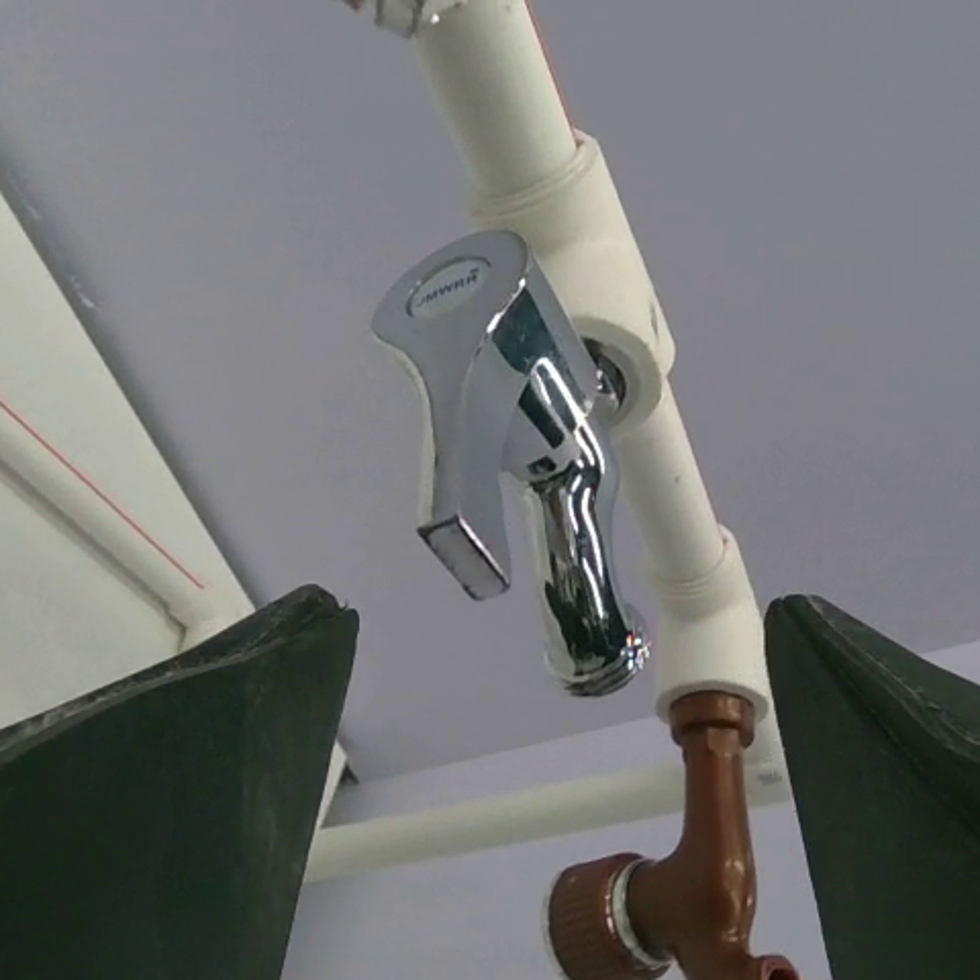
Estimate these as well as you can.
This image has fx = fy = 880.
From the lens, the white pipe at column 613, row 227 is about 19.9 cm away.
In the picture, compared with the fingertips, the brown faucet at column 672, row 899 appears lower.
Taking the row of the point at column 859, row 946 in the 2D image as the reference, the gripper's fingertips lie above it.
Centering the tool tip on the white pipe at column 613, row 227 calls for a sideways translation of 1.2 cm to the right.
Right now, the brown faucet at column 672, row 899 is 14.7 cm from the gripper tips.
